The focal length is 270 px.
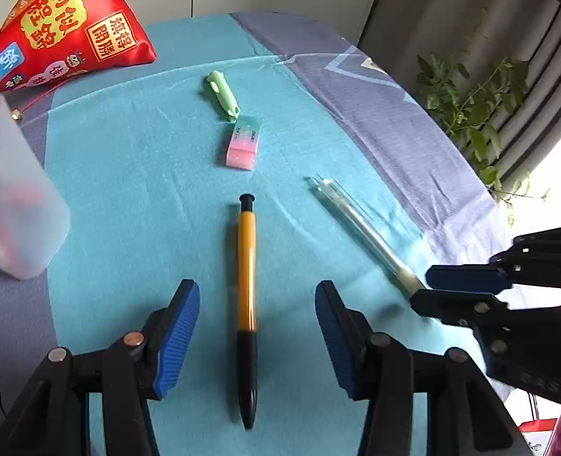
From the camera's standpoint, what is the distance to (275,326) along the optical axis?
0.140 metres

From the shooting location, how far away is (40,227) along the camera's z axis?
0.357ft

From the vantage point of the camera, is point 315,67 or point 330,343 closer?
point 330,343

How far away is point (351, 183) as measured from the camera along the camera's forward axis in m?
0.201

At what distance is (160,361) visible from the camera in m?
0.069

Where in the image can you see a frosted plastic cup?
[0, 212]

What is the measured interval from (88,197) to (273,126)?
0.501ft

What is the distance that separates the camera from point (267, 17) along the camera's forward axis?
0.343 meters

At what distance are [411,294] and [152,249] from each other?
165mm

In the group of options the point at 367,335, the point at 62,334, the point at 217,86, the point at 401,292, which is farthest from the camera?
the point at 217,86

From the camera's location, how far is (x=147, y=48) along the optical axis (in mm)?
218

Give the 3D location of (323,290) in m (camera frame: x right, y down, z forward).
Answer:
(0.018, 0.026, 0.112)

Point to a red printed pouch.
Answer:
(71, 18)

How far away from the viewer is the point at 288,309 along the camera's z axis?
14.7 centimetres

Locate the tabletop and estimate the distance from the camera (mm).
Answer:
[118, 176], 164 mm

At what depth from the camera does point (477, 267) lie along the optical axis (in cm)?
13.4

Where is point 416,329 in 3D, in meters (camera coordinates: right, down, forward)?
(0.089, 0.066, 0.154)

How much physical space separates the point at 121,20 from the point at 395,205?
1.005 feet

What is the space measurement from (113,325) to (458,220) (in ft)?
0.885

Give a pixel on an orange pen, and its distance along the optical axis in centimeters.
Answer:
(247, 278), 14.1 centimeters

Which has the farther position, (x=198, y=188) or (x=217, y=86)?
(x=217, y=86)
